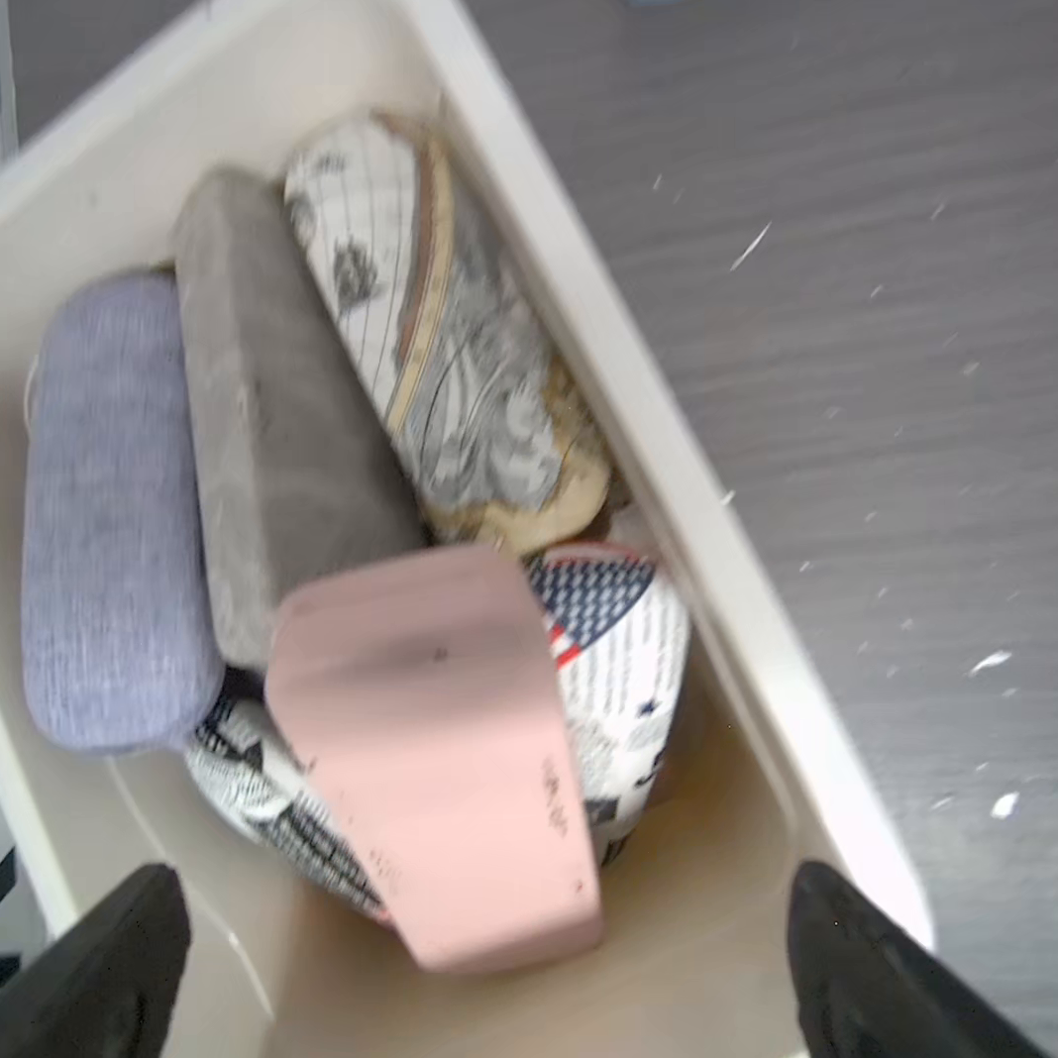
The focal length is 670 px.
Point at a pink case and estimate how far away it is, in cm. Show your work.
Pixel: (414, 698)
Edge pixels: (317, 792), (567, 737)
Apparent size = √((567 − 317)² + (792 − 737)²) = 256 px
True size ≈ 6.3 cm
Distance from the camera = focal length × true size / apparent size = 670 × 6.3 / 256 = 16.5 cm
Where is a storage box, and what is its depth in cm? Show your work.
Pixel: (282, 63)
Edge pixels: (3, 808), (702, 454)
Apparent size = √((702 − 3)² + (808 − 454)²) = 784 px
True size ≈ 23.0 cm
Distance from the camera = focal length × true size / apparent size = 670 × 23.0 / 784 = 19.7 cm
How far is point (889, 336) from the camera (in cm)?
31.1
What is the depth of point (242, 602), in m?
0.188
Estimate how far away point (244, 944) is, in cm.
24.5
